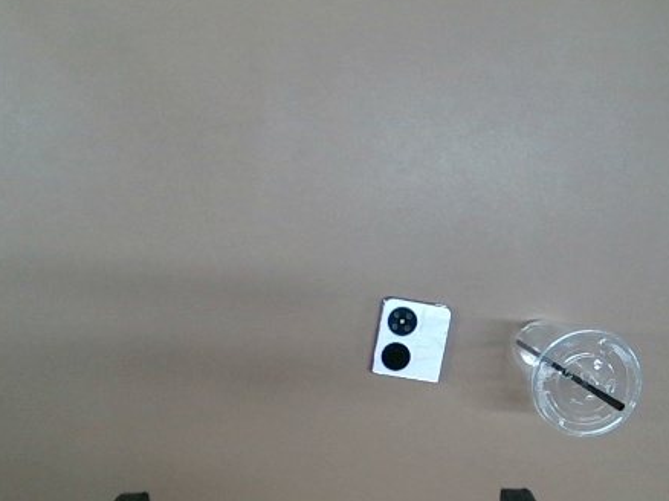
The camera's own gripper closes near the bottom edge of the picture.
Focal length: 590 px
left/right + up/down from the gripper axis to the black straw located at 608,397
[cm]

Right: 22.4cm, then down: 7.8cm

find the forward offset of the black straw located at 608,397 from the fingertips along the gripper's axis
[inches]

13.3in

